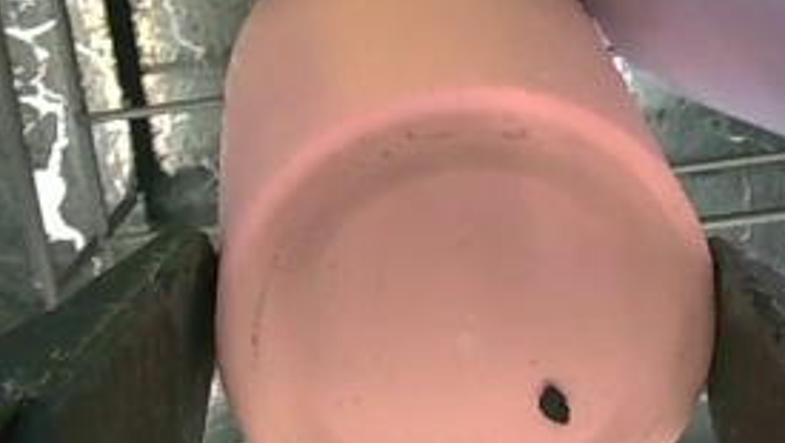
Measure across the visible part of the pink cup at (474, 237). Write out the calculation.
Physical size ≈ 5.6 cm
Opposite edges: (224, 237), (700, 237)
Size in pixels = 700 − 224 = 476 px
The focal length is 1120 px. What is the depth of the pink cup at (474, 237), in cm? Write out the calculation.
Depth = focal length × physical size ÷ size in pixels = 1120 × 5.6 ÷ 476 = 13.2 cm
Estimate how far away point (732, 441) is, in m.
0.133
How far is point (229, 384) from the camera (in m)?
0.132
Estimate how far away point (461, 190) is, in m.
0.128
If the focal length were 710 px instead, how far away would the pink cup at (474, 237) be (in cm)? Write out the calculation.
Depth = focal length × physical size ÷ size in pixels = 710 × 5.6 ÷ 476 = 8.4 cm
